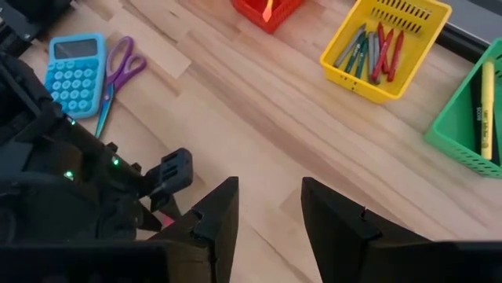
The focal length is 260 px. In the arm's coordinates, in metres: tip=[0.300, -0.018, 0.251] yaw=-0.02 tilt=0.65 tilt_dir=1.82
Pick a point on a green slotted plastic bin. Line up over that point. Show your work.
Green slotted plastic bin: at (457, 132)
Where the gripper would land: (293, 203)
Error right in the image ≈ 0.225 m
Error up in the image ≈ 0.095 m
Image right, in the arm's axes = (cos(yaw), sin(yaw)) = (cos(-0.02), sin(-0.02)) = (1.000, -0.020)
Image up, in the arm's axes = (-sin(yaw), cos(yaw)) = (0.020, 1.000)
Move = error right × image right + error up × image up = 0.225 × (1.000, -0.020) + 0.095 × (0.020, 1.000) = (0.227, 0.090) m
New position = tip + move = (0.300, -0.018) + (0.227, 0.090) = (0.527, 0.072) m
Distance to move = √(0.227² + 0.090²) = 0.244 m
Lined up already (within 0.02 m)? 0.244 ≥ 0.02, so no
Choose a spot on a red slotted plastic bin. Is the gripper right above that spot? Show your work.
Red slotted plastic bin: at (269, 26)
Where the gripper would land: (293, 203)
Error right in the image ≈ -0.025 m
Error up in the image ≈ 0.273 m
Image right, in the arm's axes = (cos(yaw), sin(yaw)) = (cos(-0.02), sin(-0.02)) = (1.000, -0.020)
Image up, in the arm's axes = (-sin(yaw), cos(yaw)) = (0.020, 1.000)
Move = error right × image right + error up × image up = -0.025 × (1.000, -0.020) + 0.273 × (0.020, 1.000) = (-0.020, 0.274) m
New position = tip + move = (0.300, -0.018) + (-0.020, 0.274) = (0.280, 0.256) m
Distance to move = √((-0.020)² + 0.274²) = 0.275 m
Lined up (within 0.02 m)? 0.275 ≥ 0.02, so no
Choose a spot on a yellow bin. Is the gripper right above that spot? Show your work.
Yellow bin: at (417, 16)
Where the gripper would land: (293, 203)
Error right in the image ≈ 0.187 m
Error up in the image ≈ 0.259 m
Image right, in the arm's axes = (cos(yaw), sin(yaw)) = (cos(-0.02), sin(-0.02)) = (1.000, -0.020)
Image up, in the arm's axes = (-sin(yaw), cos(yaw)) = (0.020, 1.000)
Move = error right × image right + error up × image up = 0.187 × (1.000, -0.020) + 0.259 × (0.020, 1.000) = (0.192, 0.255) m
New position = tip + move = (0.300, -0.018) + (0.192, 0.255) = (0.492, 0.237) m
Distance to move = √(0.192² + 0.255²) = 0.319 m
Lined up (within 0.02 m)? 0.319 ≥ 0.02, so no
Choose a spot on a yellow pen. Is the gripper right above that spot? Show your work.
Yellow pen: at (489, 67)
Where the gripper would land: (293, 203)
Error right in the image ≈ 0.259 m
Error up in the image ≈ 0.171 m
Image right, in the arm's axes = (cos(yaw), sin(yaw)) = (cos(-0.02), sin(-0.02)) = (1.000, -0.020)
Image up, in the arm's axes = (-sin(yaw), cos(yaw)) = (0.020, 1.000)
Move = error right × image right + error up × image up = 0.259 × (1.000, -0.020) + 0.171 × (0.020, 1.000) = (0.262, 0.166) m
New position = tip + move = (0.300, -0.018) + (0.262, 0.166) = (0.562, 0.148) m
Distance to move = √(0.262² + 0.166²) = 0.310 m
Lined up (within 0.02 m)? 0.310 ≥ 0.02, so no
